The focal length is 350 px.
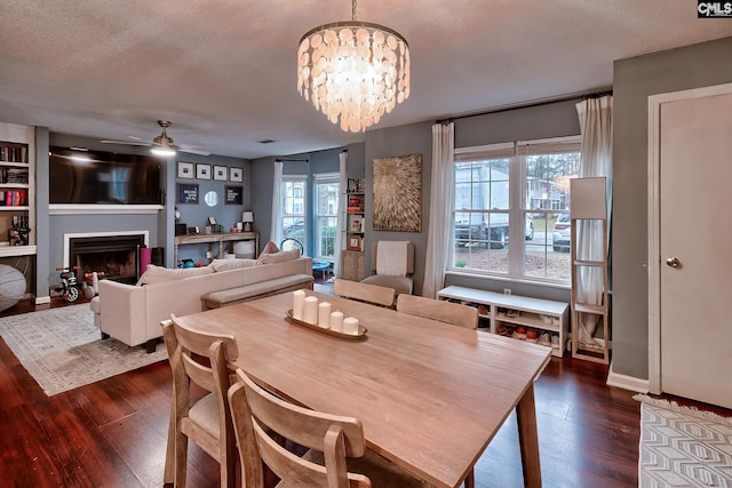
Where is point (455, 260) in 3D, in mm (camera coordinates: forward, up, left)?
(4551, -207, -1159)

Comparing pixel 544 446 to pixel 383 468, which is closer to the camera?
pixel 383 468

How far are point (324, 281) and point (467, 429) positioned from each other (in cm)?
593

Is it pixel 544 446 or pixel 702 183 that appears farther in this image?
pixel 702 183

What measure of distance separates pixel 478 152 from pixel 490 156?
15cm

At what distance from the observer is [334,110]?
1.85 metres

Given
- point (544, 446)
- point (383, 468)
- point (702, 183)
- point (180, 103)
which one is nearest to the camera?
point (383, 468)

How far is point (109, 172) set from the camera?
5922 mm

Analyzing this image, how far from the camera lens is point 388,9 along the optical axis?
6.80 ft

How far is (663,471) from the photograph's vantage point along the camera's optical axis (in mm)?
1860

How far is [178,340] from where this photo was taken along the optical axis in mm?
1541

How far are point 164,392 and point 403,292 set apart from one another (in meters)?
2.62

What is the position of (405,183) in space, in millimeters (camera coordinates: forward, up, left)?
(4738, 815, -530)

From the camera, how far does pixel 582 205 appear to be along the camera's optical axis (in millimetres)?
3205

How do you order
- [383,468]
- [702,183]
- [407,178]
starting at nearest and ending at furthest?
[383,468]
[702,183]
[407,178]

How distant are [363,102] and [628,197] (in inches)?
91.6

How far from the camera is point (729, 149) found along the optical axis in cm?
238

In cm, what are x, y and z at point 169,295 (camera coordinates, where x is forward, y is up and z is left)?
(346, -50, 192)

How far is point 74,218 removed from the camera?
222 inches

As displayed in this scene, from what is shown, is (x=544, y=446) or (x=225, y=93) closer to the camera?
(x=544, y=446)

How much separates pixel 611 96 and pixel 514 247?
1719mm

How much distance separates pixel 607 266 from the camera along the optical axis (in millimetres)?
3264

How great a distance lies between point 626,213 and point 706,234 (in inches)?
19.4
